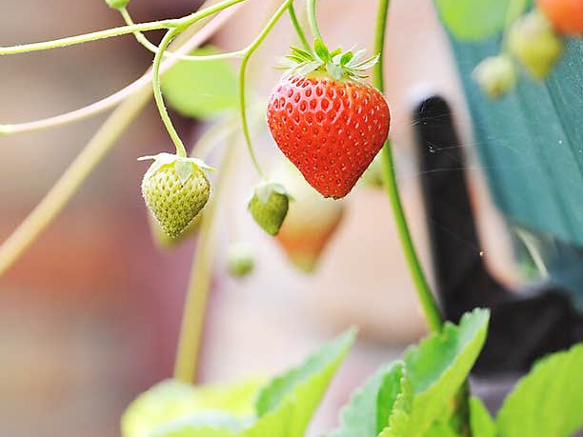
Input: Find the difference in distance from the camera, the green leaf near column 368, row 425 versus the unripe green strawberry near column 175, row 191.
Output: by 7 cm
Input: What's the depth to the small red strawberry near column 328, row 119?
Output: 49 cm, roughly.
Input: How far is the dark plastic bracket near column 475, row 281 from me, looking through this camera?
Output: Approximately 65 cm.
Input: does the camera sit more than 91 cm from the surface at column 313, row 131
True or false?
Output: False
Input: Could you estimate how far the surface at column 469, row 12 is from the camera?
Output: Estimated at 42 cm.
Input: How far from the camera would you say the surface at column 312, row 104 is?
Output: Maybe 50 cm.
